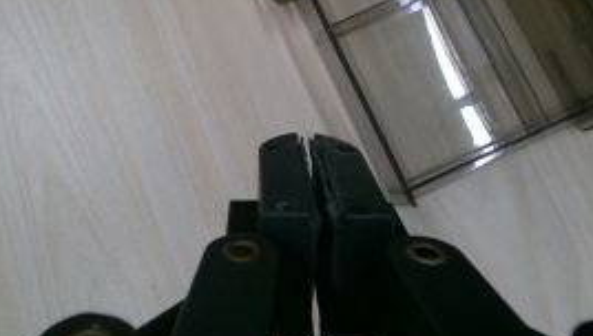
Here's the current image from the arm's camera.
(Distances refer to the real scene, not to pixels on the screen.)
**Give me the direct distance from pixel [297, 116] to pixel [147, 120]. Roughly is fine.**
roughly 0.07 m

**Give me the direct distance from pixel [102, 242] to pixel [428, 211]. Roughly is fine.**
roughly 0.14 m

**Give me the direct distance from pixel [82, 164] to pixel [425, 69]. Roughly is fine.**
roughly 0.16 m

